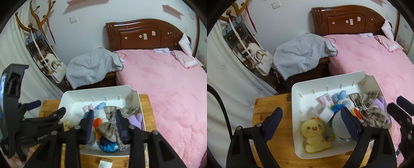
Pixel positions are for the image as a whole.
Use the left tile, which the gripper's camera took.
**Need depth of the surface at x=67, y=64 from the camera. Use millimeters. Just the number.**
1075

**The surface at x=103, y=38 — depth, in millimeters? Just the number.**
861

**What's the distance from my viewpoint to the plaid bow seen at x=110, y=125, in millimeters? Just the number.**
212

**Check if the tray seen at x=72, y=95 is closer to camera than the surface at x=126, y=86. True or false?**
False

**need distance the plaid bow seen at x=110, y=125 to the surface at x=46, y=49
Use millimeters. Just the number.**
907

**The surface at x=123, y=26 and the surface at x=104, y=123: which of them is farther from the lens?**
surface at x=123, y=26

